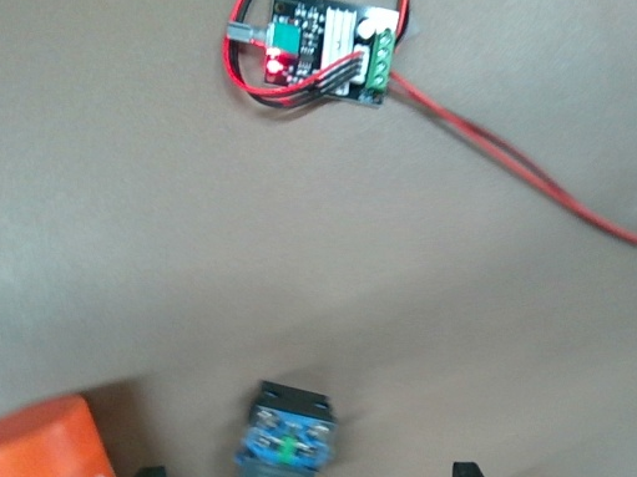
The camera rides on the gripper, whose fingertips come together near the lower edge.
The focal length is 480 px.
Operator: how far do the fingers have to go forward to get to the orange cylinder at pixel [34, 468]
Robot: 12 mm.
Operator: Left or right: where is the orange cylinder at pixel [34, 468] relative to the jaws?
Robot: Left.
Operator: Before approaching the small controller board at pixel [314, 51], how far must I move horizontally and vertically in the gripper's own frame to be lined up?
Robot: Left by 1 mm; up by 153 mm.
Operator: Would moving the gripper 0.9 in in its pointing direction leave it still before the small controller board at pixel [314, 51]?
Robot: Yes.
